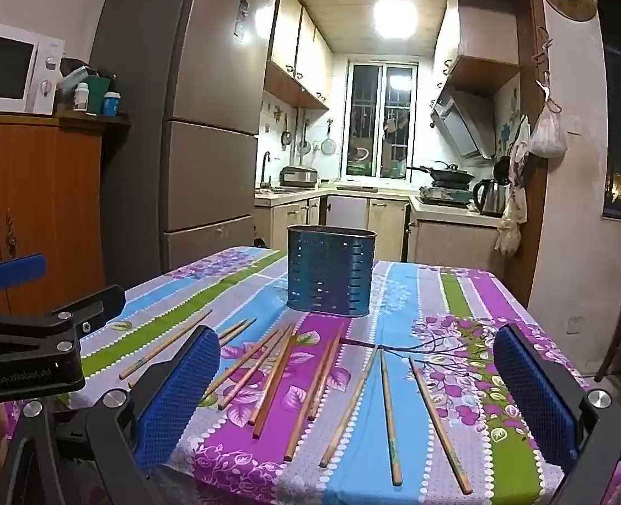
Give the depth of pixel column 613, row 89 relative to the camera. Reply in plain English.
The distance from the camera to pixel column 613, row 89 is 105.6 centimetres.
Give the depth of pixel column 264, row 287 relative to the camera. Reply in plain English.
The distance from the camera to pixel column 264, row 287 is 68.2 centimetres.
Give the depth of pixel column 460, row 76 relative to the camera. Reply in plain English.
The distance from the camera to pixel column 460, row 76 is 179.0 centimetres.
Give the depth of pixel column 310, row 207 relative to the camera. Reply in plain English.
The distance from the camera to pixel column 310, row 207 is 267.9 centimetres.
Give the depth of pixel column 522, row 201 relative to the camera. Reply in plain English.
The distance from the camera to pixel column 522, row 201 is 135.3 centimetres.
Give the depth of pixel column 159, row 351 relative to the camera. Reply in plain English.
The distance from the camera to pixel column 159, row 351 is 41.3 centimetres.
